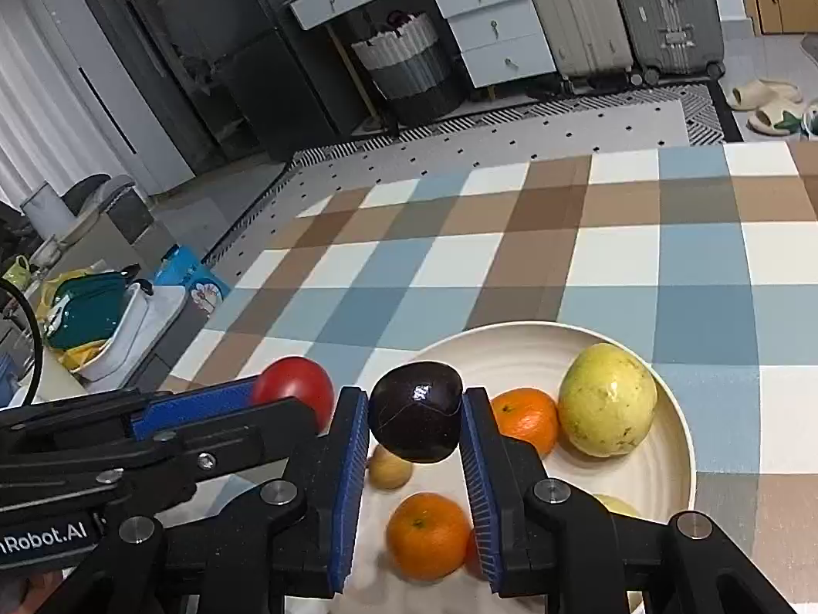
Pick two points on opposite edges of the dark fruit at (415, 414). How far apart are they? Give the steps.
Real size ~ 2.8 cm
Edge pixels: (415, 362), (415, 463)
Size in pixels = 463 - 362 = 101 px
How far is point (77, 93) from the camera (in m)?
2.582
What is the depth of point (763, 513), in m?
0.154
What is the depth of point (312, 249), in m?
0.512
